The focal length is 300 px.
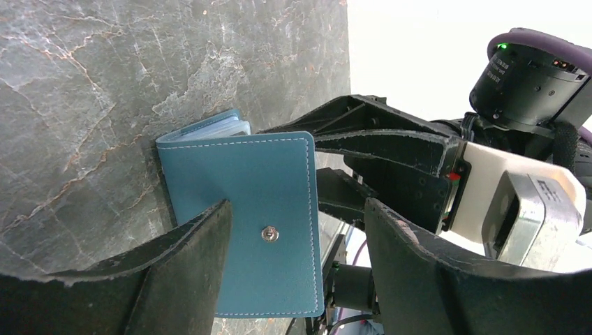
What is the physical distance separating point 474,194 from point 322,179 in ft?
0.340

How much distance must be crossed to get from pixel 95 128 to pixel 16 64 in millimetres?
32

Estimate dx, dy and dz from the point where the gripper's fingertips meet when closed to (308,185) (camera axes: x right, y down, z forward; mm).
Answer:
(6, -10, 0)

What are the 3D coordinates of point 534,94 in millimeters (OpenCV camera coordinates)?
(153, -48, 195)

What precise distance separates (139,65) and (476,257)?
6.16 inches

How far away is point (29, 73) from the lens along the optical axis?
0.334 feet

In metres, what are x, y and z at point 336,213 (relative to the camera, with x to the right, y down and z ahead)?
(0.025, 0.032, 0.212)

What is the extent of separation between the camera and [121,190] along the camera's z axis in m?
0.135

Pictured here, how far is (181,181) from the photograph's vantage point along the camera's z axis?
0.150 m

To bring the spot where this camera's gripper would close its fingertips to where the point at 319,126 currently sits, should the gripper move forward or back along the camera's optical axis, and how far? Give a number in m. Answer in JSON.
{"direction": "forward", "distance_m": 0.070}

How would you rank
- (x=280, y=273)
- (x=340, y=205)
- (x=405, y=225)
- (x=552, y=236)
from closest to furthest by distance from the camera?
(x=405, y=225) → (x=552, y=236) → (x=280, y=273) → (x=340, y=205)

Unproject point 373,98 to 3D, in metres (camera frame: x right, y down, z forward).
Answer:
(0.056, -0.054, 0.234)

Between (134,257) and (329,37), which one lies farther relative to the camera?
(329,37)

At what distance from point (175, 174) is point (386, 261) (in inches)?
4.16

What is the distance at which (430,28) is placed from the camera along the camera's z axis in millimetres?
577

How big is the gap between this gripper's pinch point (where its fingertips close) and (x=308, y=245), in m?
0.025

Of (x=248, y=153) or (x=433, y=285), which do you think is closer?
(x=433, y=285)

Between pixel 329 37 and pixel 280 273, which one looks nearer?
pixel 280 273

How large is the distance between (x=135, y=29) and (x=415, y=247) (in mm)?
151

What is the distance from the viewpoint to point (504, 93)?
20.5 centimetres

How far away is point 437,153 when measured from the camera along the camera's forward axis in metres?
0.164

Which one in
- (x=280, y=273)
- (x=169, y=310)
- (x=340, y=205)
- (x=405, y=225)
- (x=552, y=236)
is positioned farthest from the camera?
(x=340, y=205)

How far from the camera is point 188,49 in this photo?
0.569ft

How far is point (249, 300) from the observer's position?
0.554 feet

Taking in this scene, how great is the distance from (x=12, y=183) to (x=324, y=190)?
0.547 feet

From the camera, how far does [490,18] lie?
54.0 centimetres

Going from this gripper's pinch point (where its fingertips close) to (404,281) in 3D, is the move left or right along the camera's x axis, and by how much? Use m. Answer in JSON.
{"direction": "right", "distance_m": 0.033}
